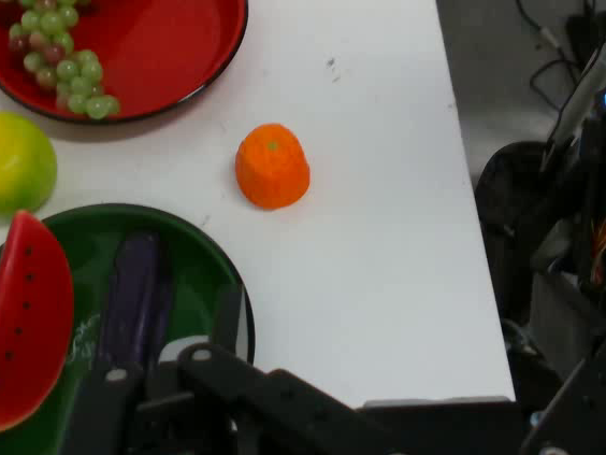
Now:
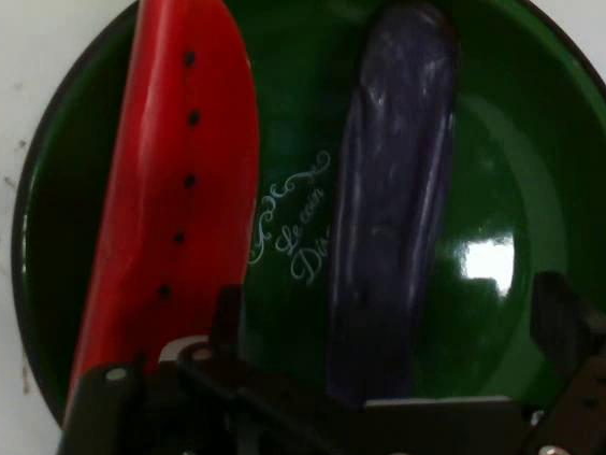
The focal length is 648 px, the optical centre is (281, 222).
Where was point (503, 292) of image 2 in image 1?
hidden
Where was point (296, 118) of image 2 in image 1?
[95, 289]
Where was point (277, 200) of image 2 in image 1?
[84, 329]
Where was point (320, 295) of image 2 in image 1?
hidden
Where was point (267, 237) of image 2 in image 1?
[77, 348]
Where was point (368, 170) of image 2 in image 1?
[117, 301]
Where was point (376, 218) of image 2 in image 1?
[120, 323]
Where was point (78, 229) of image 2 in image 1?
out of view
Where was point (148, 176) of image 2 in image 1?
[5, 300]
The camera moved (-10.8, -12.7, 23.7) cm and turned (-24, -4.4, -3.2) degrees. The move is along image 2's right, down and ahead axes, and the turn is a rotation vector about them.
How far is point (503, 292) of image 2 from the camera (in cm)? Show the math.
In image 1: hidden, so can't triangulate
Depth by eye: about 24.8 cm
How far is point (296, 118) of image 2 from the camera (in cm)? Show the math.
In image 1: (95, 289)
Lens distortion: small
With the camera's turn undone = (95, 289) rotated by (24, 4.4, 3.2) degrees = (145, 2)
Parallax in x = 145 - 296 = -151 px
Pixels from centre = 145 - 281 = -136 px
Depth = (focal length * move right - pixels from centre * move ahead) / parallax = (648 * (-10.8) - (-136) * 23.7) / (-151) = (-6998.4 - (-3223.2)) / (-151) = -3775.2 / (-151) = 25.0 cm
